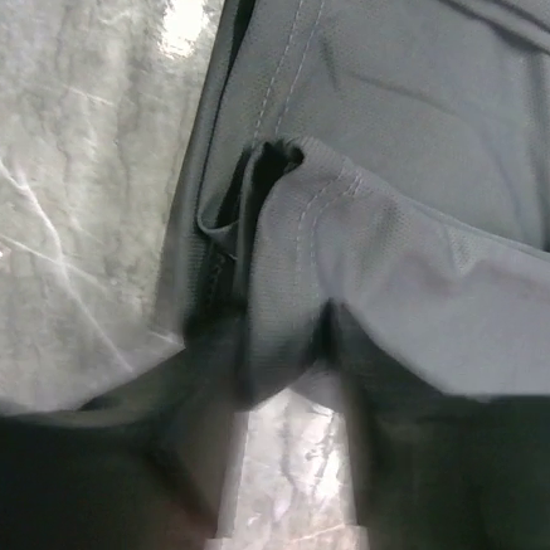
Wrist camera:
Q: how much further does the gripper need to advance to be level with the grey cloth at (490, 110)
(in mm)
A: 74 mm.
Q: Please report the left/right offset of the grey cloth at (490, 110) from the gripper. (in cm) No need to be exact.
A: Right: 7 cm.
